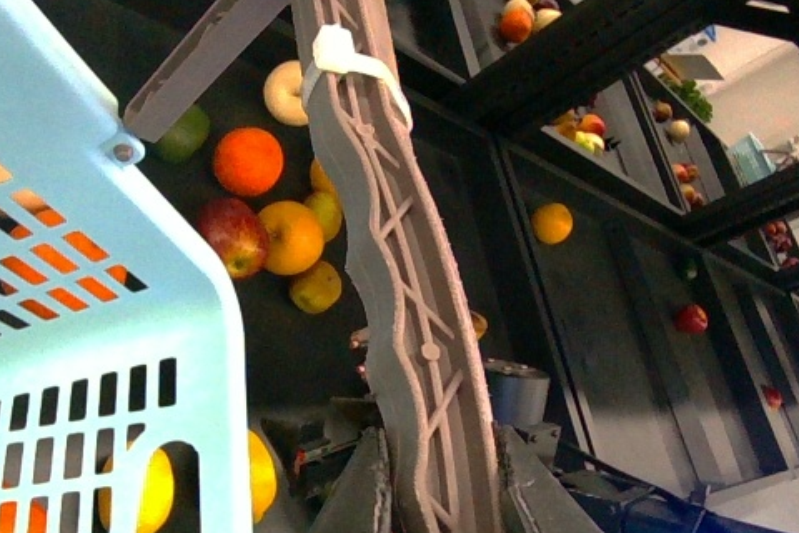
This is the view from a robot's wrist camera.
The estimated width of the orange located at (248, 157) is 0.074 m.
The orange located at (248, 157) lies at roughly 0.718 m from the camera.
